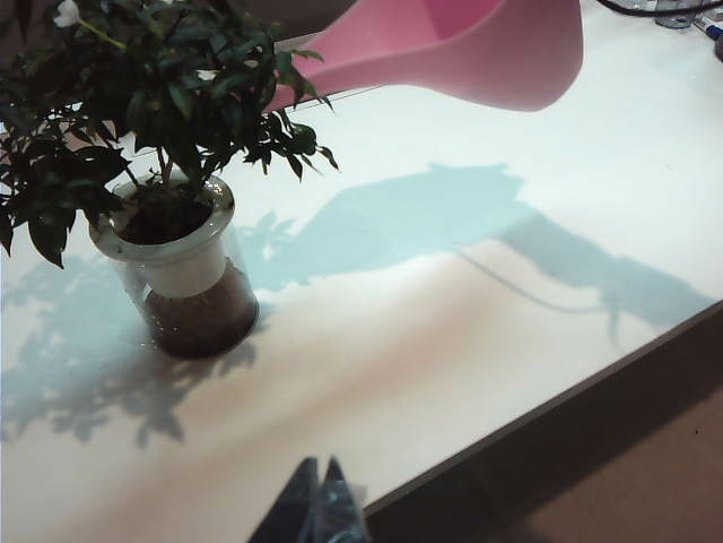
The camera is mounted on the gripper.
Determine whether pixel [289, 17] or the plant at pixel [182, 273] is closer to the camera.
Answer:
the plant at pixel [182, 273]
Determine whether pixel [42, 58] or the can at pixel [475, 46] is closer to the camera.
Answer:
pixel [42, 58]
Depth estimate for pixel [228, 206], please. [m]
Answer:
0.413 metres
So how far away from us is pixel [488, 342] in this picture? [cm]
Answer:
48.5 centimetres
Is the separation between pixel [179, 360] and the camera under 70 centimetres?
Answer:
yes
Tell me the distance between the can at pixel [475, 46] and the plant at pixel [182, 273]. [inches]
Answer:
11.2 inches
